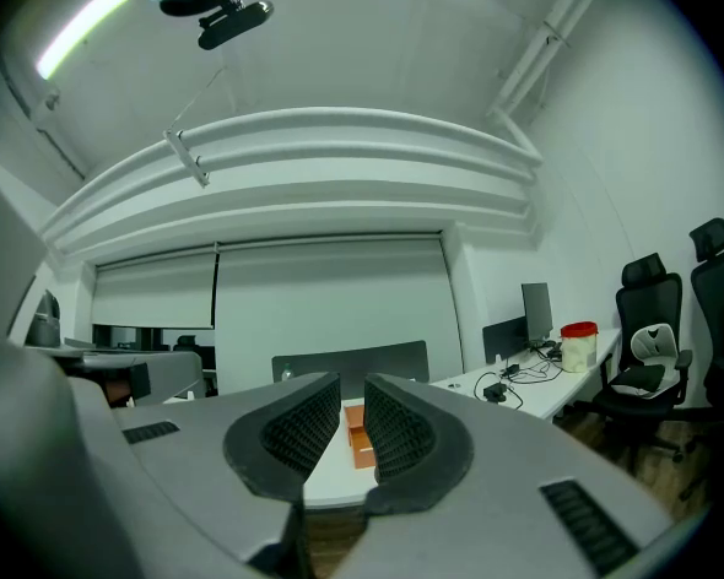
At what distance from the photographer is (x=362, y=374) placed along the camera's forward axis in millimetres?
931

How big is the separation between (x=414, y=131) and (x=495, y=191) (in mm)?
1052

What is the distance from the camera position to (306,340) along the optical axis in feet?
3.888

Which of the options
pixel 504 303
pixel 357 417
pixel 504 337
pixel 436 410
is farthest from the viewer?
pixel 504 303

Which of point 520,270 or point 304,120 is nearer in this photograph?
point 304,120

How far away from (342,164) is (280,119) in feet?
1.886

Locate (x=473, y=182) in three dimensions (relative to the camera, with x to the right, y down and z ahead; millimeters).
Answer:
(949, -896, 1326)

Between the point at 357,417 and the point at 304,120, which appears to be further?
the point at 304,120

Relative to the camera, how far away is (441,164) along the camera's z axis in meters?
1.031

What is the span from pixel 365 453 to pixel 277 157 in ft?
4.436

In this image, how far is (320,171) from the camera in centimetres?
112.5

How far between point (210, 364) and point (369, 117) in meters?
1.838

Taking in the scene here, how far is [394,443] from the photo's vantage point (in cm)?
7.5

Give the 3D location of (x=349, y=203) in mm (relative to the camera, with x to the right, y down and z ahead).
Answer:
(-86, -608, 1235)

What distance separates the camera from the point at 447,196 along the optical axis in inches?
53.47

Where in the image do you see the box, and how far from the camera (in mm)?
(358, 434), 528 mm

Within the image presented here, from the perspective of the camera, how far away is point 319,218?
117.8 cm

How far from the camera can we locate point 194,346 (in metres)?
1.060
